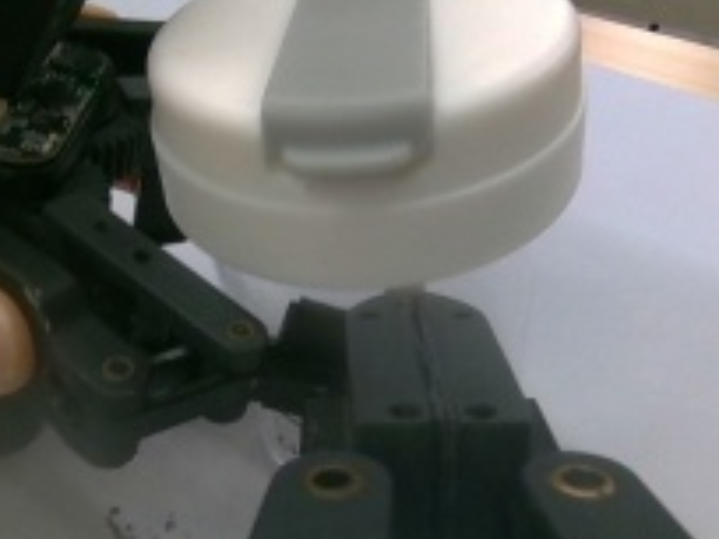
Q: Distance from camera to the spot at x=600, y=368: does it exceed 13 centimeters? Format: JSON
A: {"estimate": true}
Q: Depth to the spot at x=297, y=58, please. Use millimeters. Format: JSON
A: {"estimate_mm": 126}
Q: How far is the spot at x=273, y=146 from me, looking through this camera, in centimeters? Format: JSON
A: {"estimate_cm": 11.5}
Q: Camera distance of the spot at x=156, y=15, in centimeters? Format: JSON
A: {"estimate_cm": 47.2}
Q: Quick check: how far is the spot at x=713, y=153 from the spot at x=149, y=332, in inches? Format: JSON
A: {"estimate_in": 10.5}
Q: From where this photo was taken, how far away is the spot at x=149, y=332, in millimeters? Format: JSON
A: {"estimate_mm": 130}
